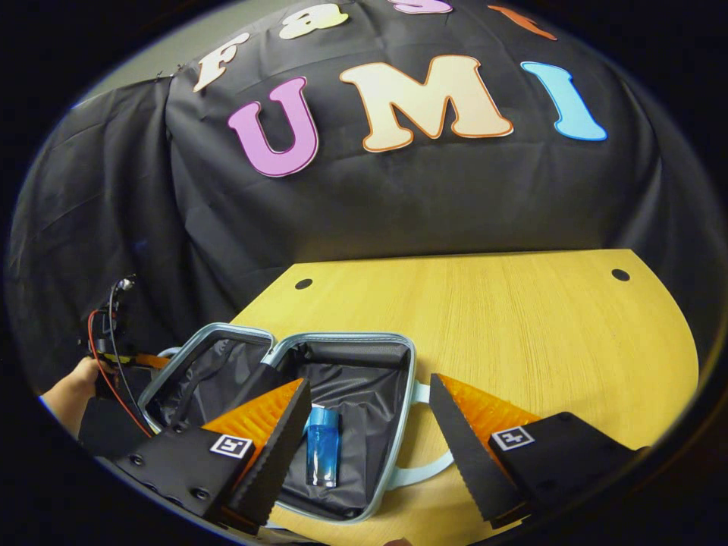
Ranking the blue bottle near column 321, row 455 and the open suitcase near column 367, row 364 by depth, the farther comes out as the open suitcase.
Measured from the camera, the bare wooden table near column 526, row 326 is 36.8 cm away.
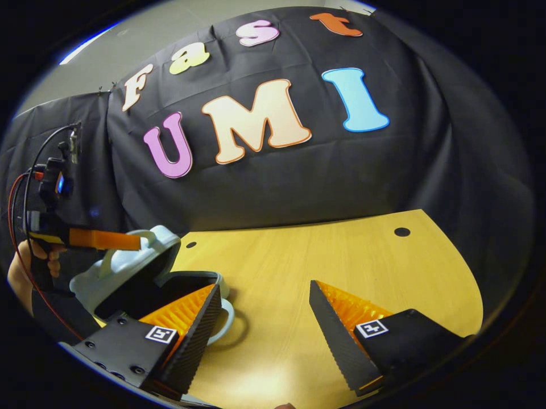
Ranking the wooden table near column 331, row 255 and the spot at pixel column 207, row 321 by depth, the farther comes out as the wooden table near column 331, row 255.
Measured from the camera, the spot at pixel column 164, row 313 is 8.0 cm away.
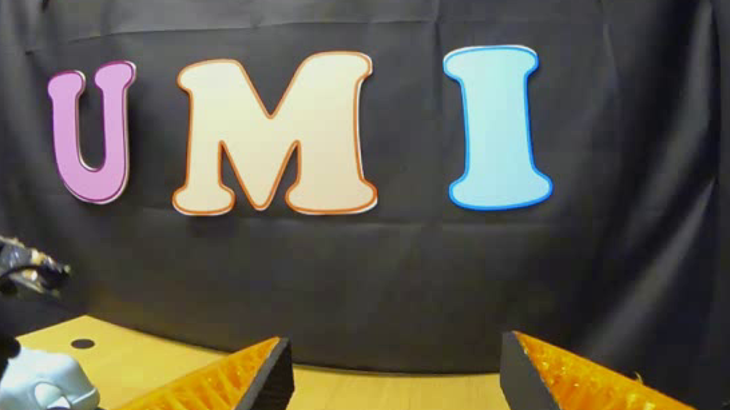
Measured from the camera, the spot at pixel column 211, row 314 is 76.4 cm away.
